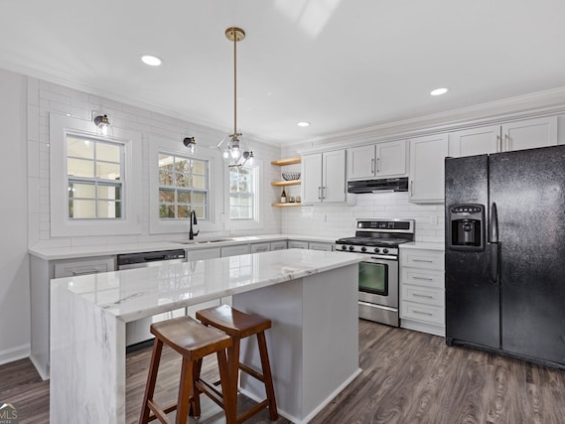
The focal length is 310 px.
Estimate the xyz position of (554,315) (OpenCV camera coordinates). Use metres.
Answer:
(2.15, 0.82, 2.53)

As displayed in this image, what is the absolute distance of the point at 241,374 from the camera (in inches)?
87.5

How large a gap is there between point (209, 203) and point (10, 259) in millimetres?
2203

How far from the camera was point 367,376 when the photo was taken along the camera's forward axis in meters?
2.44

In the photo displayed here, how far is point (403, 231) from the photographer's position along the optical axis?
4079 millimetres

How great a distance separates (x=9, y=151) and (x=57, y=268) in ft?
3.73

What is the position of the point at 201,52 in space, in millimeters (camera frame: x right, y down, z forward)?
(-638, -1245, 2405)

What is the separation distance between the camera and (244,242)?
3.90 metres

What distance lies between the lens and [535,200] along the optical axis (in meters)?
2.58

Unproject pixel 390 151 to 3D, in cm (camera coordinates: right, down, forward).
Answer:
(137, -77, 400)

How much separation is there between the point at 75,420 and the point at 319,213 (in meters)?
4.13

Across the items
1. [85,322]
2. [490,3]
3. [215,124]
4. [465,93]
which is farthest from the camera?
[215,124]

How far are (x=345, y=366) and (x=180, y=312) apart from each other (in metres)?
1.69

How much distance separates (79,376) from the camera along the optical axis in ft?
3.89

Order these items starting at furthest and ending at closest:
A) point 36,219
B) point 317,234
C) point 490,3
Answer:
point 317,234
point 36,219
point 490,3

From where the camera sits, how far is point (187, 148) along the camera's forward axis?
155 inches

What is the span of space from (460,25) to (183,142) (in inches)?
121

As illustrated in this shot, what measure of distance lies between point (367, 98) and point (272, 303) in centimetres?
248

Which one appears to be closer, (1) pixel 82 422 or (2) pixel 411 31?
(1) pixel 82 422

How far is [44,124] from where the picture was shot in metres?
2.77

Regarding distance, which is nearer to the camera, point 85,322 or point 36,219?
point 85,322

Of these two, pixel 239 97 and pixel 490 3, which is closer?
pixel 490 3

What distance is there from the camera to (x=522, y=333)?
266 cm
